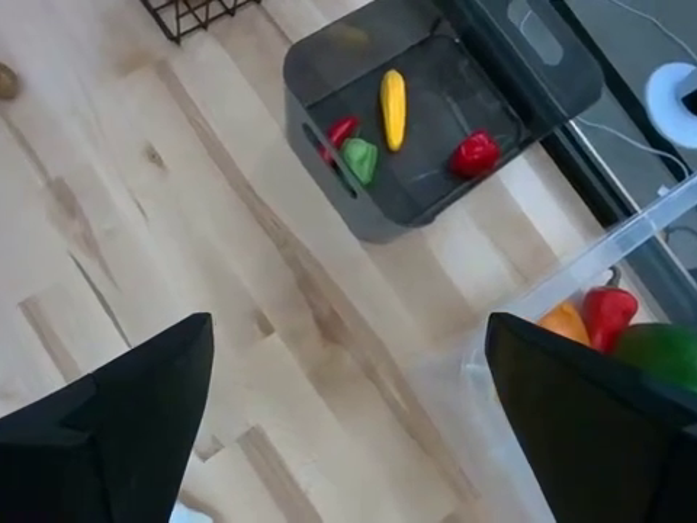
(1) Viewing the camera frame correctly, on which side of the gripper is the green fruit located at (689, 356), left or right?
Solution: right
(2) If this photo were rotated 90 degrees clockwise, would the green pepper located at (359, 151) end up below or above the red chili located at (612, 305)?
Solution: above
(3) Suppose the robot wants the red chili located at (612, 305) to leave its view as fast as possible. Should it rotate the camera left or right?
Solution: left
(4) If the green pepper located at (359, 151) stays put and the green fruit located at (689, 356) is nudged sideways toward it, is the green fruit located at (689, 356) nudged left or right?
Solution: left
(5) If this photo were rotated 180 degrees, which would then sit nearer the bottom edge, the green pepper located at (359, 151) or the green fruit located at (689, 356)?
Solution: the green pepper
